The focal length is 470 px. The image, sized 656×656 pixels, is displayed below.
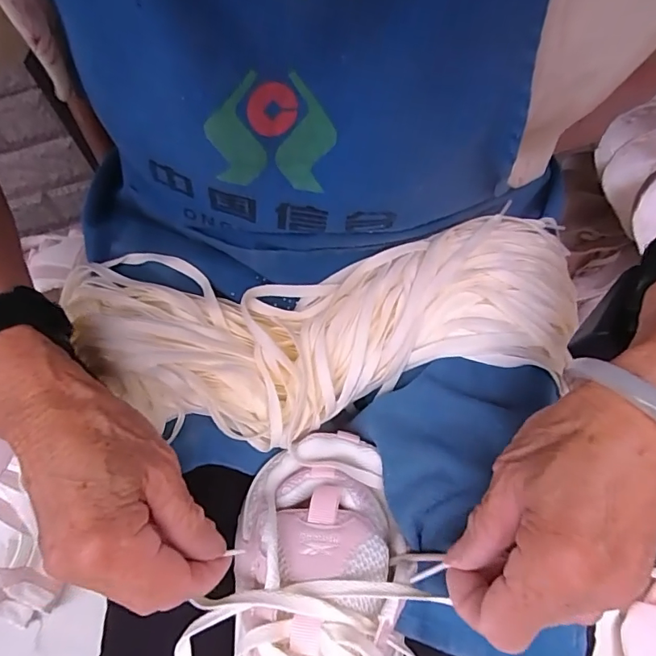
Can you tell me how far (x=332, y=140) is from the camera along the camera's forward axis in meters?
0.246

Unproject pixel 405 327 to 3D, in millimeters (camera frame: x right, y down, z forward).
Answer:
(50, 0, 307)

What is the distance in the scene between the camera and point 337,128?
0.791 feet

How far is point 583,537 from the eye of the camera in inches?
6.83

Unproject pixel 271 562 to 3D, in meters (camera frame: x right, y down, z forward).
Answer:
(-0.029, 0.121, 0.244)

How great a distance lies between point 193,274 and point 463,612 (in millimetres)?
255

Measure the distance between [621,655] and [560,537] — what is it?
23.6 centimetres

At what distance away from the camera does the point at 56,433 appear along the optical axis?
0.209 meters

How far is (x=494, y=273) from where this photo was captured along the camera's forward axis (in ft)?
1.039

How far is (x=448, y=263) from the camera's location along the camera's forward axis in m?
0.314

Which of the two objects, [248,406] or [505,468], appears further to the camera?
[248,406]

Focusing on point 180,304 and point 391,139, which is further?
point 180,304

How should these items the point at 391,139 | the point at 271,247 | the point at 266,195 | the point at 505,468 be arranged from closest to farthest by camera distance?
the point at 505,468
the point at 391,139
the point at 266,195
the point at 271,247

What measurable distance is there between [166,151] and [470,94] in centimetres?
16.2

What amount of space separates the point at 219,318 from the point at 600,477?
23.1 cm

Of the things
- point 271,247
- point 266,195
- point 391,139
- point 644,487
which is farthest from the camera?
point 271,247

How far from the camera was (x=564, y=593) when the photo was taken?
172 millimetres

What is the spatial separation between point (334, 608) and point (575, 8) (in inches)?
11.46

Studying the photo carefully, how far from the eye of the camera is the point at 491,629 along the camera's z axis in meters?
0.187

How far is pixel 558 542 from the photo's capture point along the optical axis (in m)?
0.174

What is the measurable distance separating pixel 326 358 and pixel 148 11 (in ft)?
0.660

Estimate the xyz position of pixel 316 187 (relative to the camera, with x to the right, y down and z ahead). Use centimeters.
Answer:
(-0.7, -7.8, 26.5)

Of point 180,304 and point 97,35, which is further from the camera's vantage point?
point 180,304
